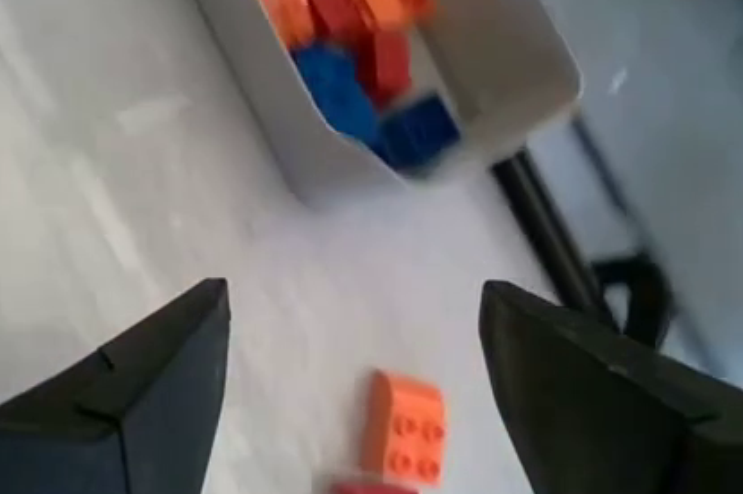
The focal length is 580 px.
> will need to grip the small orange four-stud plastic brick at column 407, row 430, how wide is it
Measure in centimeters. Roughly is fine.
4
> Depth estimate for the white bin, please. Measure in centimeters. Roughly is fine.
31
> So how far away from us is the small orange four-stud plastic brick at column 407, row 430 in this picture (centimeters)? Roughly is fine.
27
